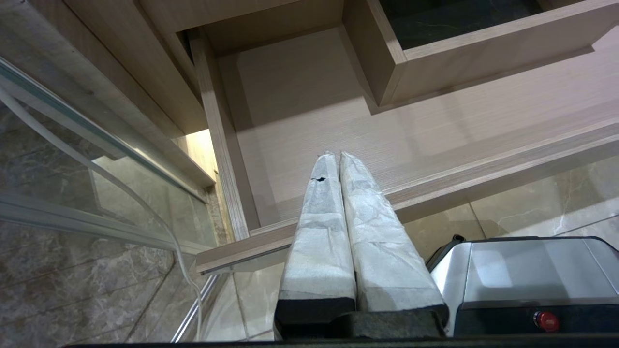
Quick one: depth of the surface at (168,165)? About 54.7 centimeters.
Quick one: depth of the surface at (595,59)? About 57.0 centimeters.
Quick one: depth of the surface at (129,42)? About 37.1 centimeters.
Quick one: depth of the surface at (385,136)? About 53.3 centimeters.
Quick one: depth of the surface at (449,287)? About 47.7 centimeters.
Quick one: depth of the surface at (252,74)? About 57.2 centimeters.
